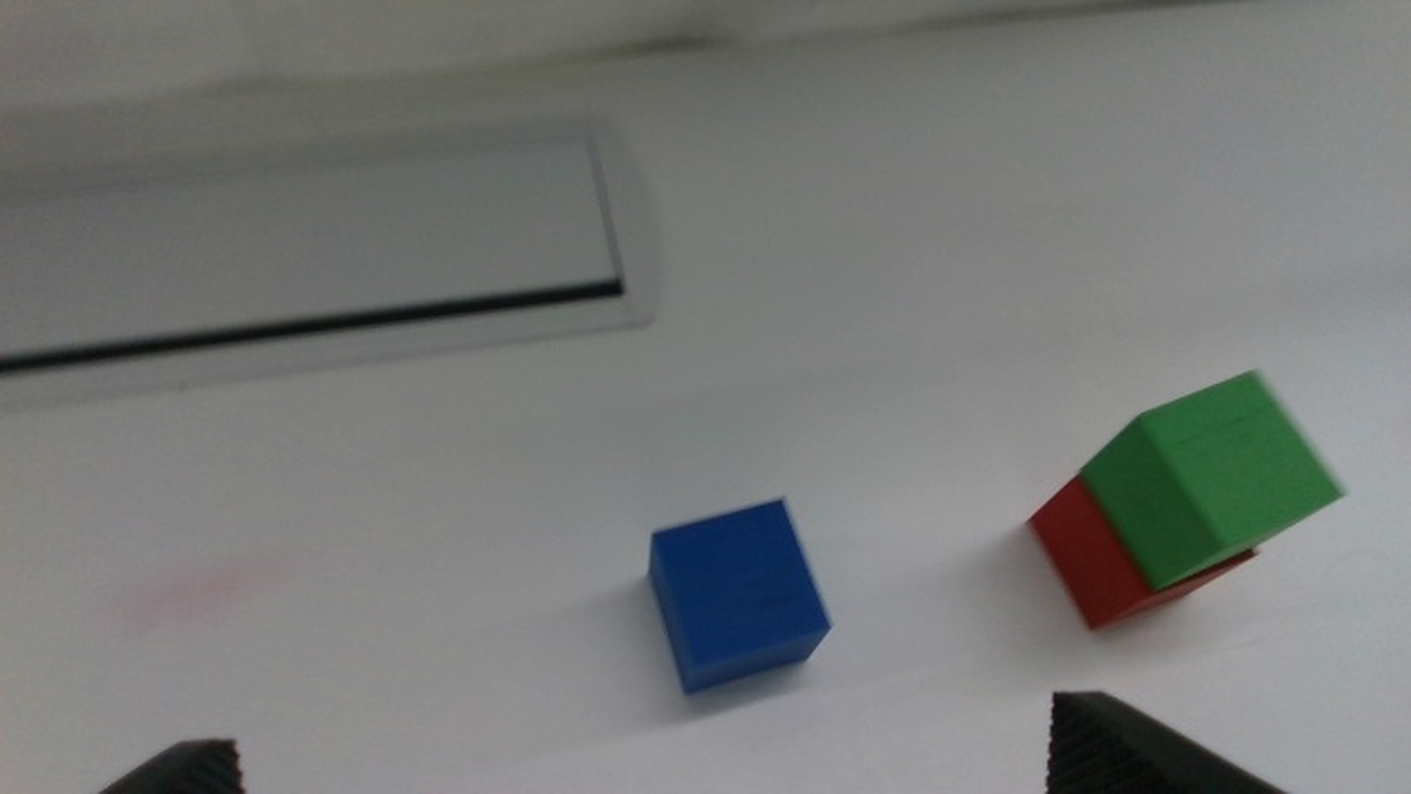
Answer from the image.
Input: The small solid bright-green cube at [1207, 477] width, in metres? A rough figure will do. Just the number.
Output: 0.06
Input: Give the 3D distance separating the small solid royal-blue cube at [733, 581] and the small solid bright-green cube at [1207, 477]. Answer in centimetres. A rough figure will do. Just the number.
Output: 15
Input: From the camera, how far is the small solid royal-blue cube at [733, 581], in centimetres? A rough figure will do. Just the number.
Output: 33
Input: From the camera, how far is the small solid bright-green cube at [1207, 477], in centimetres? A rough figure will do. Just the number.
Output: 30
